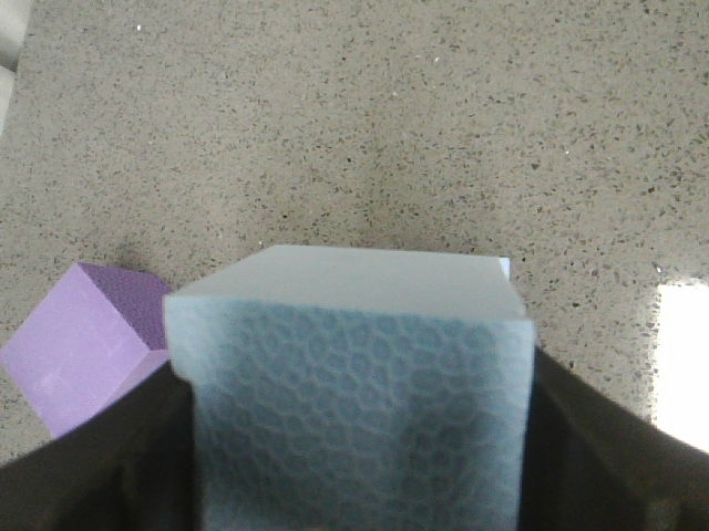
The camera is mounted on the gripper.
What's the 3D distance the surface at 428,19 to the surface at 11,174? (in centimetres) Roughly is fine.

28

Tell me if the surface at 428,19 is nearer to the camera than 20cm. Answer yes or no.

No

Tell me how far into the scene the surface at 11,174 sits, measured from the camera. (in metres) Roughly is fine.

0.35

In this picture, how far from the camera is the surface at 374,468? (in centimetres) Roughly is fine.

9

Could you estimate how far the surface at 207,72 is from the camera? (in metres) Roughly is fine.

0.32

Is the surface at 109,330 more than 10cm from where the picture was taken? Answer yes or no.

Yes

